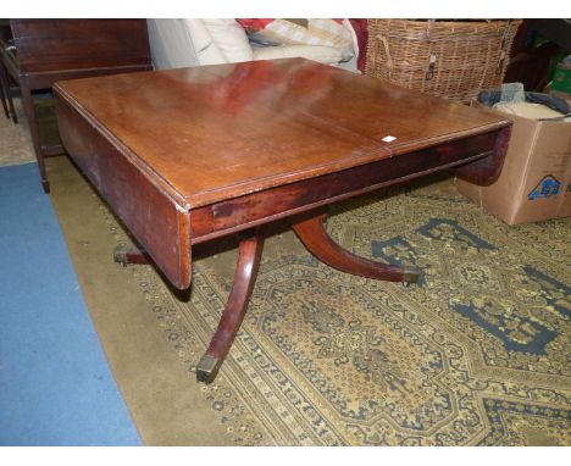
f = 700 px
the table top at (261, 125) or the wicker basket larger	table top
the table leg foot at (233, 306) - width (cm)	7
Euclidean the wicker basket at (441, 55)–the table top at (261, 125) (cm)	145
